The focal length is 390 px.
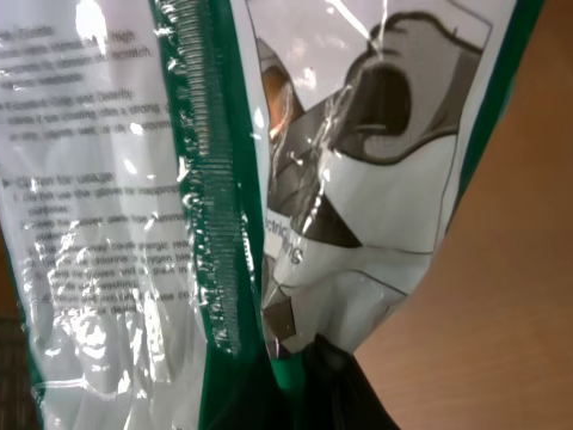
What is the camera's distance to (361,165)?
0.087 meters

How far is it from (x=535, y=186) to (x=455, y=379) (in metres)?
0.195

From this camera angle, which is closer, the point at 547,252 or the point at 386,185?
the point at 386,185

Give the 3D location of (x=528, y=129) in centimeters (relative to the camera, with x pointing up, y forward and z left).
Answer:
(8.2, 36.0, -23.3)

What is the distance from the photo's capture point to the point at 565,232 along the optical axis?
326 mm

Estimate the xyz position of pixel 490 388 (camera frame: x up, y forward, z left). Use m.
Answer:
(-0.156, 0.337, -0.183)

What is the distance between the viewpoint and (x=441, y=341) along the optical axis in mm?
369

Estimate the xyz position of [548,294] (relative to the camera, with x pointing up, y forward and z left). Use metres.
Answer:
(-0.069, 0.325, -0.229)

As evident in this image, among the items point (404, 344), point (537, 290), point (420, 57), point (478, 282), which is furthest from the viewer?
point (404, 344)

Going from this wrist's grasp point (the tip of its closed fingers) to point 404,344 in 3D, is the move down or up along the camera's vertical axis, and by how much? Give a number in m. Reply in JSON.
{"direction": "down", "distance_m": 0.098}

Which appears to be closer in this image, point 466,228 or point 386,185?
point 386,185

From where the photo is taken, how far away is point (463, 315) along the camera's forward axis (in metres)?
0.362

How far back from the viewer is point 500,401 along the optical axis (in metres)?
0.330

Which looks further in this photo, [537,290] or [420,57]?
[537,290]

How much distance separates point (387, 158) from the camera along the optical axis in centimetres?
8.7

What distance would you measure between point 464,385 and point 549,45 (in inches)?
13.25

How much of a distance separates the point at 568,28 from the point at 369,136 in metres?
0.403

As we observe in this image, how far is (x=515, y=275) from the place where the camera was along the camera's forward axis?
13.49 inches

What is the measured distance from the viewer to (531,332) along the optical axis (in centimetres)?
32.7

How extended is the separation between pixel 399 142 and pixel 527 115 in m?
0.356

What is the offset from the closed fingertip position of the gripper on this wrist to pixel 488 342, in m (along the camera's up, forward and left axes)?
(-0.082, 0.250, -0.181)

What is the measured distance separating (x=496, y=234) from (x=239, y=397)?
1.184 ft

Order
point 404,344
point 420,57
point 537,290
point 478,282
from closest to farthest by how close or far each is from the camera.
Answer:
point 420,57, point 537,290, point 478,282, point 404,344

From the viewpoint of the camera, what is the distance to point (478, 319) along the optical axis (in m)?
0.354

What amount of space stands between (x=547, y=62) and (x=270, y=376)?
0.425 m

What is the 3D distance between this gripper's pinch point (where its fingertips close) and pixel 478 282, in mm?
322
